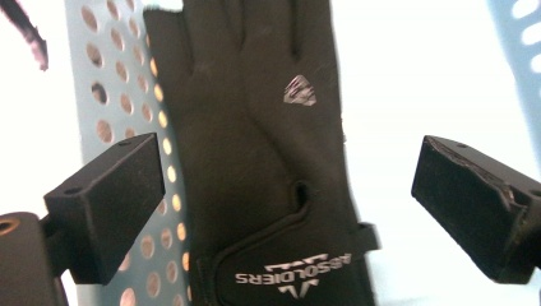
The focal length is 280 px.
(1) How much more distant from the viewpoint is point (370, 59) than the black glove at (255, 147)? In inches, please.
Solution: 1.5 inches
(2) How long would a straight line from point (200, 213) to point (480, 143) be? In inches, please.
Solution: 6.0 inches
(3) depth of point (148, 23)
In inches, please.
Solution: 5.4 inches
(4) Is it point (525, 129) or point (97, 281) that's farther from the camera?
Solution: point (525, 129)
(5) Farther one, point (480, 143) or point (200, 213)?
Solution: point (480, 143)
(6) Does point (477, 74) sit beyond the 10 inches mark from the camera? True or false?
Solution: false
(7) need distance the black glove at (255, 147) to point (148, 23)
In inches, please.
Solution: 3.3 inches
